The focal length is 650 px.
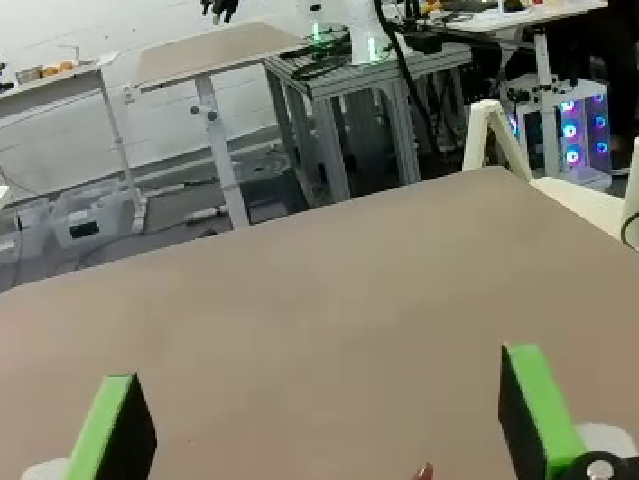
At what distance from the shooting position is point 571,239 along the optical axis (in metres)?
0.556

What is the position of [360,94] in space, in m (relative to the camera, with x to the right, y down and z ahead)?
(0.177, -0.627, 2.791)

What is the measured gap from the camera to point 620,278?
0.481m

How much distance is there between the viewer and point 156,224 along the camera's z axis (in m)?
3.606

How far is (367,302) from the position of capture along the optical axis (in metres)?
0.533

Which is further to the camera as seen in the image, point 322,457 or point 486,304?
point 486,304

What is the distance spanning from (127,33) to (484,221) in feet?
11.445

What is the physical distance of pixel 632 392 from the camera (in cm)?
36.8

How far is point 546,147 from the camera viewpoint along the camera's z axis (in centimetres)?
269.5

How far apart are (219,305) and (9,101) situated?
290.4 cm

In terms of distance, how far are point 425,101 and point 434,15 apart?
15.02 inches

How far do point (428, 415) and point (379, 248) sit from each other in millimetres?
240

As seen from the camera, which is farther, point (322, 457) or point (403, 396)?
point (403, 396)

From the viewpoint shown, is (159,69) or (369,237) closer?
(369,237)

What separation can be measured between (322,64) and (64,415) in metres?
2.097

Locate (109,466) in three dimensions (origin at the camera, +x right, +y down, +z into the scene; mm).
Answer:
(-40, 44, 118)

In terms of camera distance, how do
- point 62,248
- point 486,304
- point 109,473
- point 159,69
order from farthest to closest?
1. point 62,248
2. point 159,69
3. point 486,304
4. point 109,473

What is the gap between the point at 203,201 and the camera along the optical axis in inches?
148.41

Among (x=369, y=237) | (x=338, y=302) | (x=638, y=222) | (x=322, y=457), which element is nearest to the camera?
(x=322, y=457)

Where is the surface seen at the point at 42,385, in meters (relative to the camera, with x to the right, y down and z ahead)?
(-0.226, 0.122, 0.498)

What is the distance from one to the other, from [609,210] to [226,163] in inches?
57.66

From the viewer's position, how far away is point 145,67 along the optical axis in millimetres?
2402

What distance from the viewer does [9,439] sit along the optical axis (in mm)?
437
